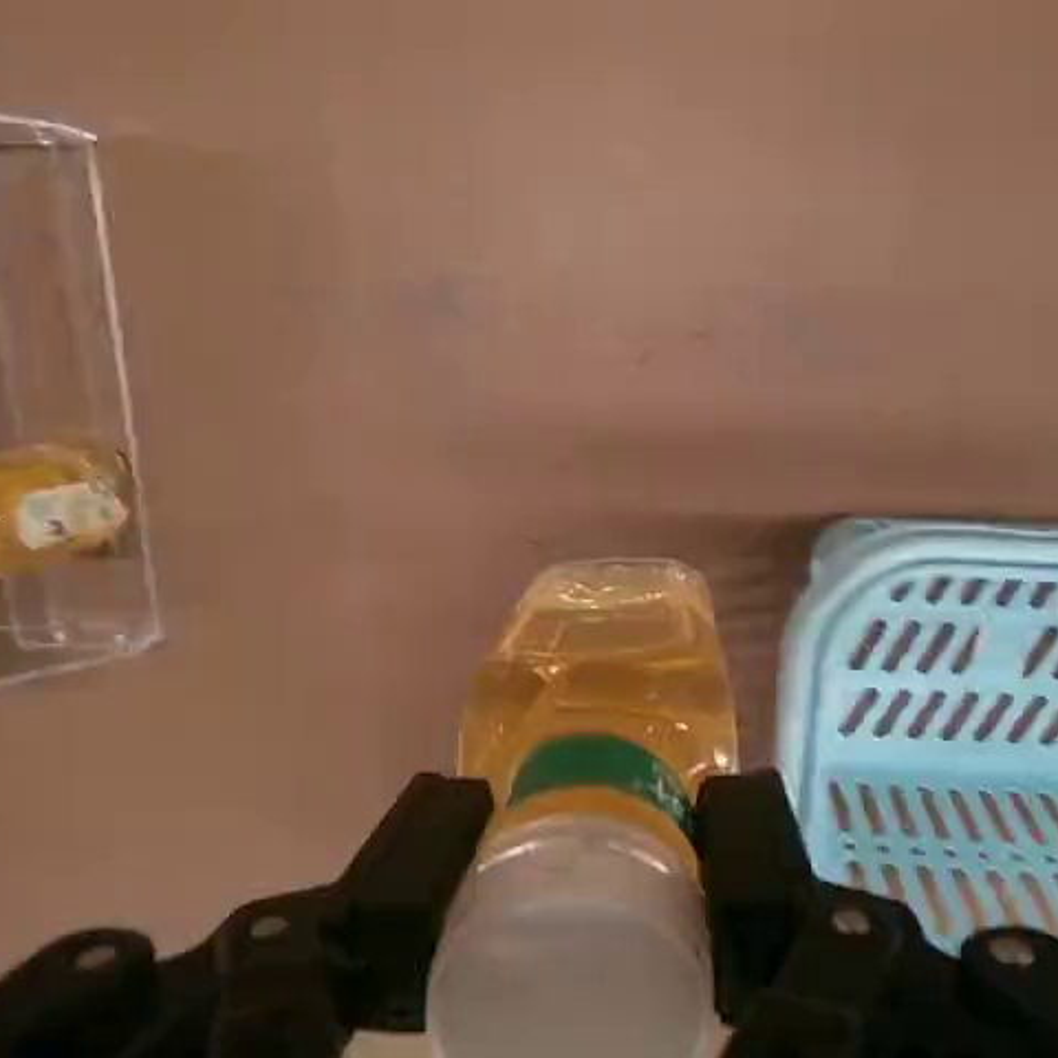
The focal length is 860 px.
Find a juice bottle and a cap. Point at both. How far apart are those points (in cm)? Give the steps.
Juice bottle: at (23, 508), depth ≈ 45.3 cm
Cap: at (571, 953), depth ≈ 10.0 cm
Difference in the image plane ≈ 33.3 cm
Depth difference = 45.3 − 10.0 = 35.3 cm
Total distance = √(difference in the image plane² + depth difference²) = √(33.3² + 35.3²) = 48.5 cm
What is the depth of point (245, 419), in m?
0.522
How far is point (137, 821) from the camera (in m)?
0.598
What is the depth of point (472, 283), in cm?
49.7
